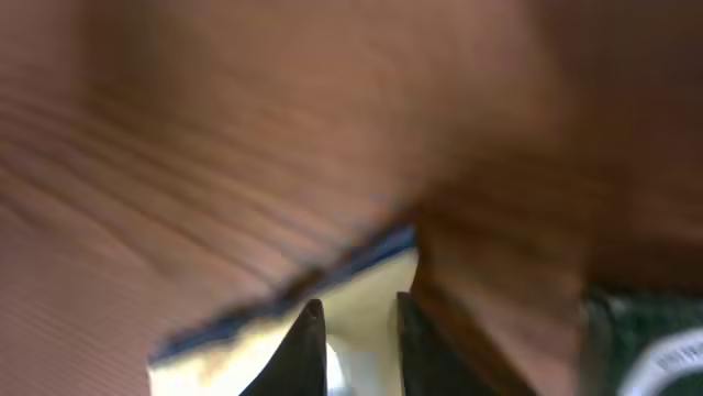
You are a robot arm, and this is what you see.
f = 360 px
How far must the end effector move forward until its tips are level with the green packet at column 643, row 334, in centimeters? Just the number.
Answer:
0.7
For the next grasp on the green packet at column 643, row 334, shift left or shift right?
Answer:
right
